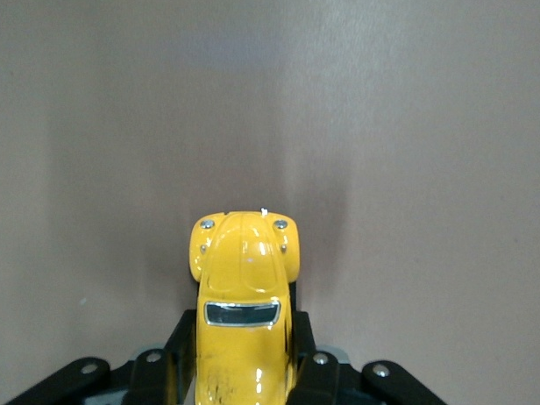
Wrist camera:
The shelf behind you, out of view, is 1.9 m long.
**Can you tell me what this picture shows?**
A shiny yellow toy car sits between two black gripper fingers, against a plain greyish surface.

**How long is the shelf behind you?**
1.9 m

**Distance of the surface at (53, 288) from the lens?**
16.0 centimetres

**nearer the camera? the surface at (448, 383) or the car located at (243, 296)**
the car located at (243, 296)

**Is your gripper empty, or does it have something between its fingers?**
It has something between its fingers.

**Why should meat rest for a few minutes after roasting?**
Resting helps the meat keep its juices when it is cut.

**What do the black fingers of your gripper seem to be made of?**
Plastic, with metal screws

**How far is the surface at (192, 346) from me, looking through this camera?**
13.7 centimetres

